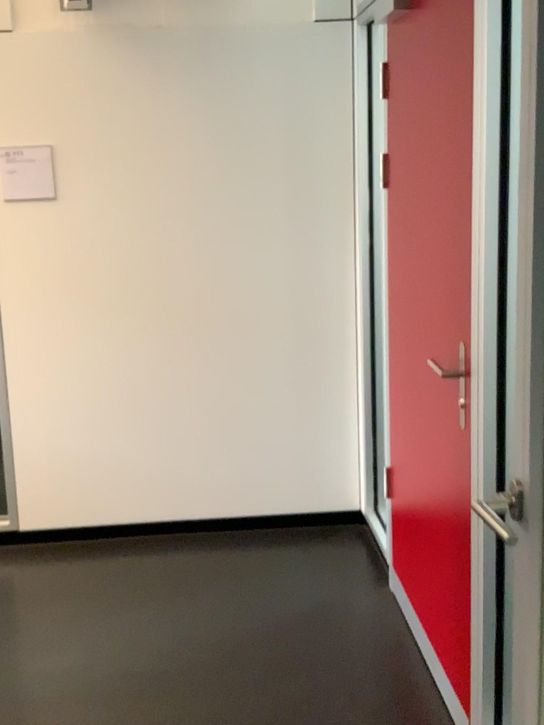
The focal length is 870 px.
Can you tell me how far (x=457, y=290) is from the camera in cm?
241

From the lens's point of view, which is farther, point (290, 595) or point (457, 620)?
point (290, 595)

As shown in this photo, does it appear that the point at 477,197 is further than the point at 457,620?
No

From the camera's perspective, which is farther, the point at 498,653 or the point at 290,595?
the point at 290,595

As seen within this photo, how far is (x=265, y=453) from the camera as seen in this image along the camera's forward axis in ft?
12.6

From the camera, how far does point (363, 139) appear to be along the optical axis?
354cm

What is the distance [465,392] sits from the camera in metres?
2.40

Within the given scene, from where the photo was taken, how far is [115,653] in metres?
2.96

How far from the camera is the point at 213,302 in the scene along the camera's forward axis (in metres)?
3.67

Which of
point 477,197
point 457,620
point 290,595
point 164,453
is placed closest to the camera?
point 477,197

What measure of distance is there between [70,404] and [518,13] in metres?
2.58

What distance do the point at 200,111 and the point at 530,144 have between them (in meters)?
2.30

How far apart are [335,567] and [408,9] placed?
84.2 inches

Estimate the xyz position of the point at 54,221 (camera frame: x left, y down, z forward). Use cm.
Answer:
(90, -58, 354)

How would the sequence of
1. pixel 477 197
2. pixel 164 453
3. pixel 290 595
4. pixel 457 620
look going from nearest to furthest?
pixel 477 197
pixel 457 620
pixel 290 595
pixel 164 453

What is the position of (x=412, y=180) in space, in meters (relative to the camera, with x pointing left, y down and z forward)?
(-0.42, -0.54, 2.59)

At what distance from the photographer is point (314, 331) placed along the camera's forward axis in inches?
147

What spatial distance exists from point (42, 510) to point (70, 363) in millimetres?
663

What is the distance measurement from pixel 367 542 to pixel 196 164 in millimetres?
1734

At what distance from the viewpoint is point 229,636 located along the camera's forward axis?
3.06 meters

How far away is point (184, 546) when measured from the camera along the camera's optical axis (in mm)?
3784

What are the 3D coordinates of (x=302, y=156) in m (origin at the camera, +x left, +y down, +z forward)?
(-0.13, -0.85, 3.57)

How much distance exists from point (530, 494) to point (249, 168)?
2369mm
